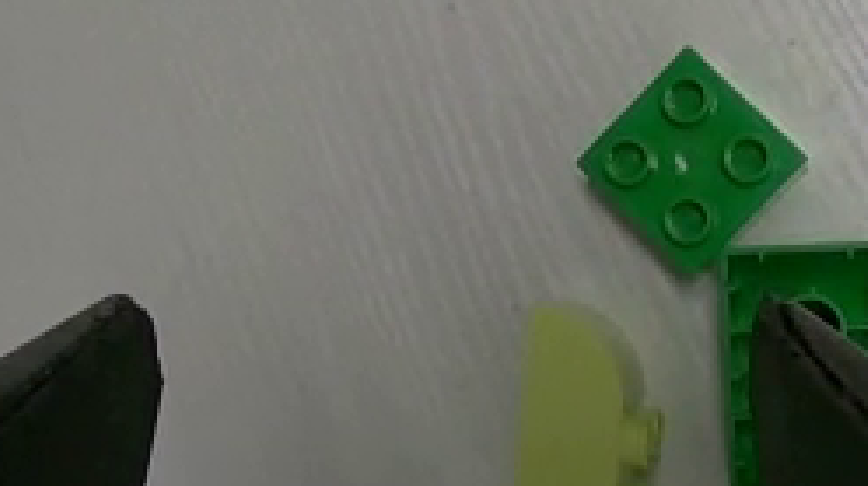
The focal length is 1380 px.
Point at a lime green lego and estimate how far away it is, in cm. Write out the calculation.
Location: (589, 449)
Edges: (522, 436), (655, 447)
Size in pixels = √((655 − 522)² + (447 − 436)²) = 133 px
Real size ≈ 2.4 cm
Distance = focal length × real size / size in pixels = 1380 × 2.4 / 133 = 24.9 cm
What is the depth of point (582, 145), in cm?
28.4
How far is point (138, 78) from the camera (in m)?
0.309
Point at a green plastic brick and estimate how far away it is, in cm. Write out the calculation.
Location: (691, 159)
Edges: (631, 227), (746, 105)
Size in pixels = √((746 − 631)² + (227 − 105)²) = 168 px
Real size ≈ 3.2 cm
Distance = focal length × real size / size in pixels = 1380 × 3.2 / 168 = 26.3 cm
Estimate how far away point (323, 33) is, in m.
0.299
